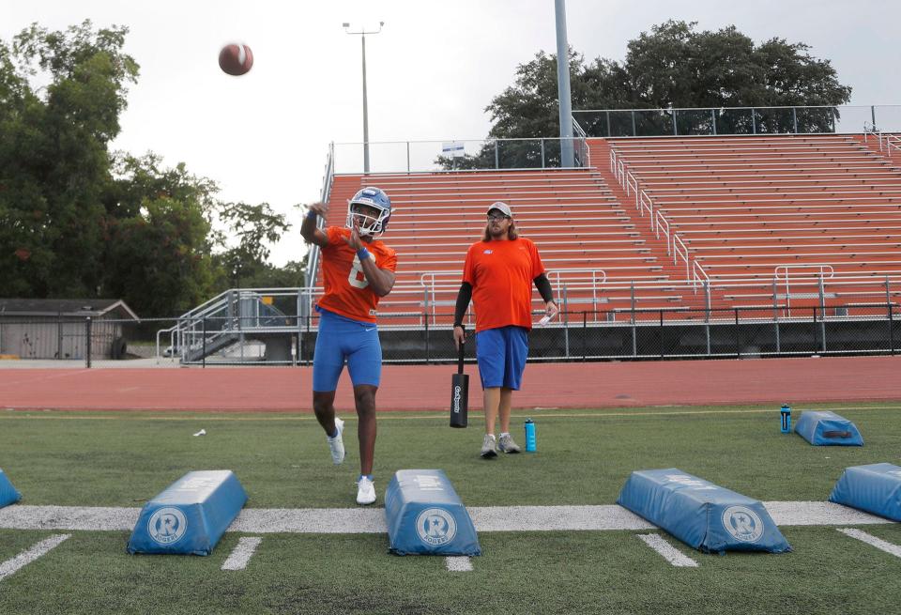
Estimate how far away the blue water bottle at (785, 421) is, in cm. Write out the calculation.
Edges: (785, 404), (786, 434)
Physical size ≈ 27.9 cm
Apparent size = sqrt((786 - 785)^2 + (434 - 404)^2) = 30 px
Focal length ≈ 840 px
Depth = focal length * physical size / apparent size = 840 * 27.9 / 30 = 781.2 cm
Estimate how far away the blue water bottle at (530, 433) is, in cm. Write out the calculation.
Edges: (530, 418), (531, 452)
Physical size ≈ 27.7 cm
Apparent size = sqrt((531 - 530)^2 + (452 - 418)^2) = 34 px
Depth = focal length * physical size / apparent size = 840 * 27.7 / 34 = 684.4 cm
